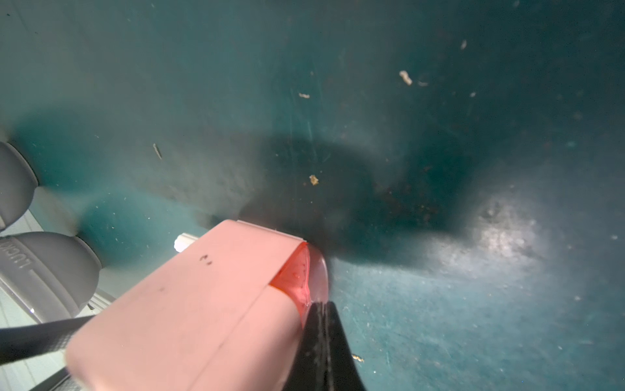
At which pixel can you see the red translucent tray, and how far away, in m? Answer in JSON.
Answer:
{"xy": [300, 276], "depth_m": 0.103}

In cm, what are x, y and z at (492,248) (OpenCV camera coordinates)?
(6.4, 1.8, 7.8)

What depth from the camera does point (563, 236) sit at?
68 mm

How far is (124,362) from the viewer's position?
0.06 meters

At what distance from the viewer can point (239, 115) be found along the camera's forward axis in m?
0.10

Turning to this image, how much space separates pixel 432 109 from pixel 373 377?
15.0cm

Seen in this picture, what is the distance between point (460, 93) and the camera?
0.07 m

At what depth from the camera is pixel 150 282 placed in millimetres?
88

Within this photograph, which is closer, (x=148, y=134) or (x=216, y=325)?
(x=216, y=325)

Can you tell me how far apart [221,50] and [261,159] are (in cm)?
4.5

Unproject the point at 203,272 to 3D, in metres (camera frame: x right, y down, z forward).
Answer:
(-0.047, 0.031, 0.092)

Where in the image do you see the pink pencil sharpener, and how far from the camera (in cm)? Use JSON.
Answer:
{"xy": [189, 305], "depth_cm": 7.9}

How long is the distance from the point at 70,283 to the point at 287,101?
336mm

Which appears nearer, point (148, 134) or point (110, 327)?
point (110, 327)

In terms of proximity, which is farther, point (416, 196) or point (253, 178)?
point (253, 178)

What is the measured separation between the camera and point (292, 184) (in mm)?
104

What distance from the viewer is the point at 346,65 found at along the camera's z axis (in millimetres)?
74

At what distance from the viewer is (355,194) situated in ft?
0.30

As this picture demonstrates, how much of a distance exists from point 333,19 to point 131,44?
110mm
